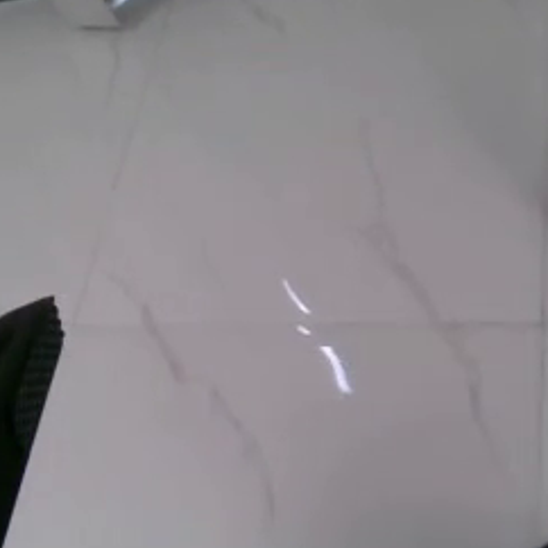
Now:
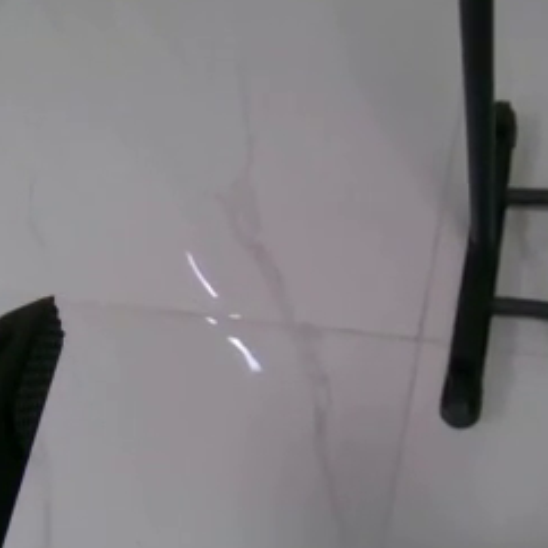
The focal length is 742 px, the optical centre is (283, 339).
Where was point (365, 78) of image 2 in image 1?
[466, 120]
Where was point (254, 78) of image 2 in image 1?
[373, 130]
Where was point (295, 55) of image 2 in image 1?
[404, 108]
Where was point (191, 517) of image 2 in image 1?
[382, 478]
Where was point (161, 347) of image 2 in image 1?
[335, 352]
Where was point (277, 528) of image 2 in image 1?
[453, 479]
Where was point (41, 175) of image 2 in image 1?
[210, 227]
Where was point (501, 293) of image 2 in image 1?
out of view
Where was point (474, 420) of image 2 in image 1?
out of view
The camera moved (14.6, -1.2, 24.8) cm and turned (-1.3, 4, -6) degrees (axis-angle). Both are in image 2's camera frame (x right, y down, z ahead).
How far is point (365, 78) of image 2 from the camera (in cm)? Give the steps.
Match in image 1: (466, 120)
Lens distortion: small
With the camera's turn undone = (466, 120) rotated by (1.3, -4, 6) degrees = (435, 123)
Shift in x = 435 - 365 = 70 px
Pixels from centre = 435 - 283 = 152 px
Depth = (focal length · move right - pixels from centre · move ahead) / shift = (742 · 14.6 - 152 · 24.8) / 70 = (10833.2 - 3769.6) / 70 = 7063.6 / 70 = 100.9 cm
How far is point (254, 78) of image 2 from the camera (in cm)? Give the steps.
Match in image 1: (373, 130)
Lens distortion: small
With the camera's turn undone = (373, 130) rotated by (1.3, -4, 6) degrees = (343, 121)
Shift in x = 343 - 254 = 89 px
Pixels from centre = 343 - 283 = 60 px
Depth = (focal length · move right - pixels from centre · move ahead) / shift = (742 · 14.6 - 60 · 24.8) / 89 = (10833.2 - 1488) / 89 = 9345.2 / 89 = 105.0 cm
